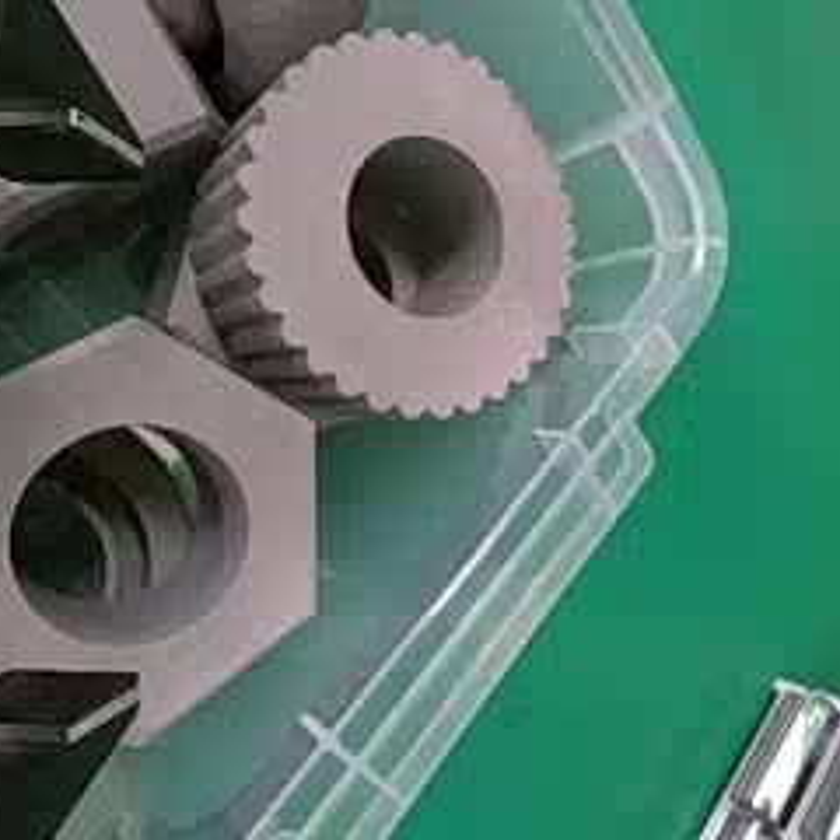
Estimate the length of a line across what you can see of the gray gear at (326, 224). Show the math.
Actual size ≈ 11.1 cm
Opposite edges: (194, 224), (572, 224)
Size in pixels = 572 - 194 = 378 px
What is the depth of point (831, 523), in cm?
49.8
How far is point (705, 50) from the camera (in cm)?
43.7
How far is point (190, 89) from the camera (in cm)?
18.6
